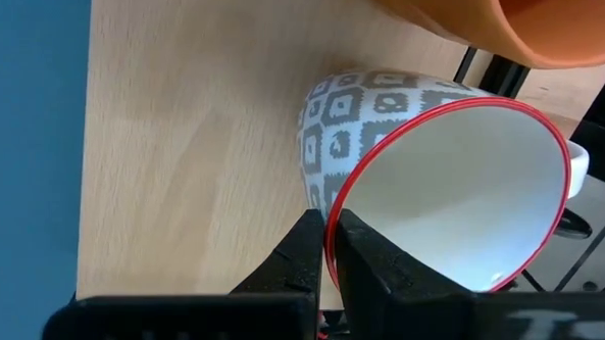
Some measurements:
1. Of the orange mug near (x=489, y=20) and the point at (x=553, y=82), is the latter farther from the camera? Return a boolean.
True
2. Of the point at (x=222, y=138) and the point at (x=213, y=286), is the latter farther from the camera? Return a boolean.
True
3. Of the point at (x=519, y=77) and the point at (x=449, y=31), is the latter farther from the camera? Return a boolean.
False
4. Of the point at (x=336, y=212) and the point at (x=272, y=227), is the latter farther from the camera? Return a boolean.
True
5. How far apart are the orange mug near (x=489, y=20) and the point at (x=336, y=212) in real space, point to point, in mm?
About 73 mm
